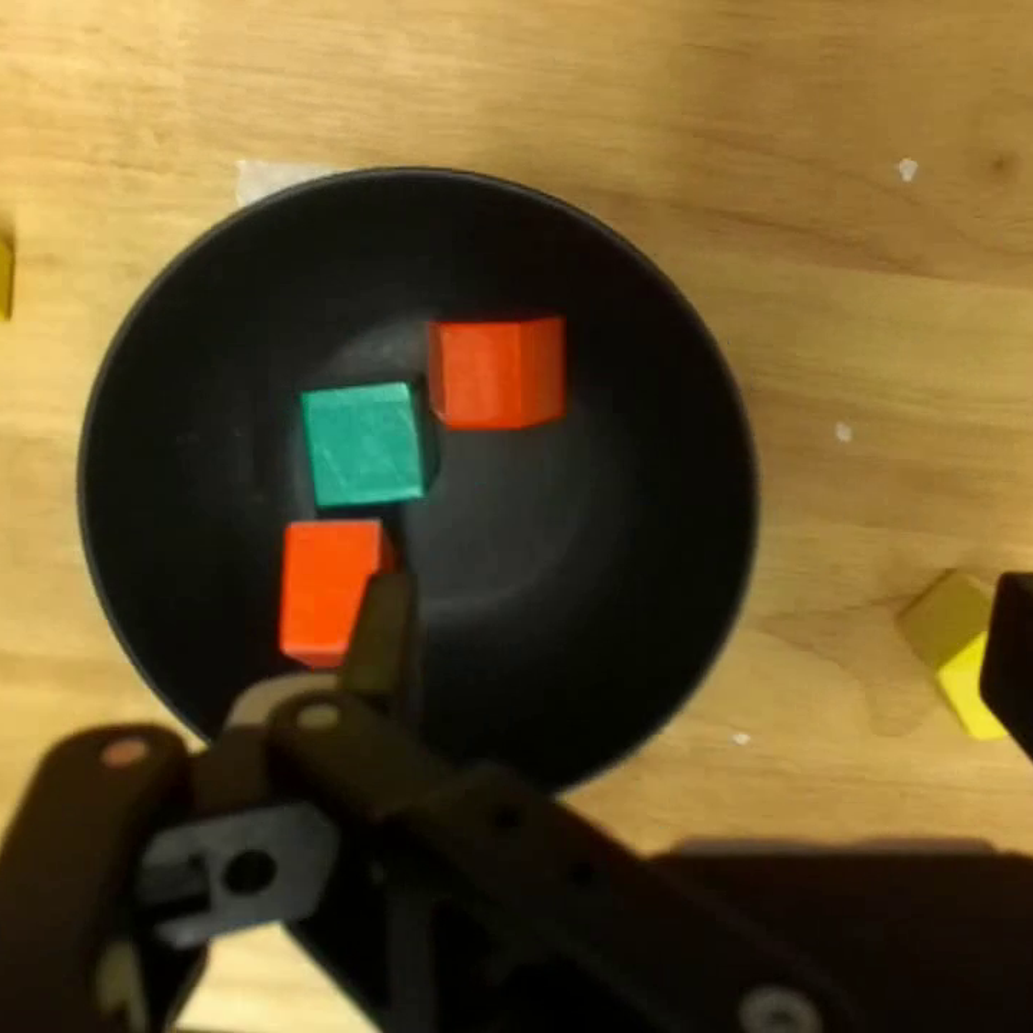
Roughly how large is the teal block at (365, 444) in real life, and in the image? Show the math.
Real span ≈ 3.4 cm
Edges: (308, 451), (429, 438)
Apparent span = √((429 − 308)² + (451 − 438)²) = 122 px
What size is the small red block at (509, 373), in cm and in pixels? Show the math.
Real span ≈ 3.7 cm
Edges: (429, 378), (565, 371)
Apparent span = √((565 − 429)² + (378 − 371)²) = 136 px
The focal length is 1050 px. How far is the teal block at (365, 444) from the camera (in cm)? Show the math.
Depth = focal length × real span ÷ apparent span = 1050 × 3.4 ÷ 122 = 29.3 cm
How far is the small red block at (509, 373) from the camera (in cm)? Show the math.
Depth = focal length × real span ÷ apparent span = 1050 × 3.7 ÷ 136 = 28.6 cm
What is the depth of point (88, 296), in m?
0.315
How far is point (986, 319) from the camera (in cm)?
30.9
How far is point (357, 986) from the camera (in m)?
0.106
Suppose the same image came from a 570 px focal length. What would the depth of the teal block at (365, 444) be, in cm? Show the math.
Depth = focal length × real span ÷ apparent span = 570 × 3.4 ÷ 122 = 15.9 cm
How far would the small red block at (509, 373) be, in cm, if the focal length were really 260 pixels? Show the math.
Depth = focal length × real span ÷ apparent span = 260 × 3.7 ÷ 136 = 7.1 cm
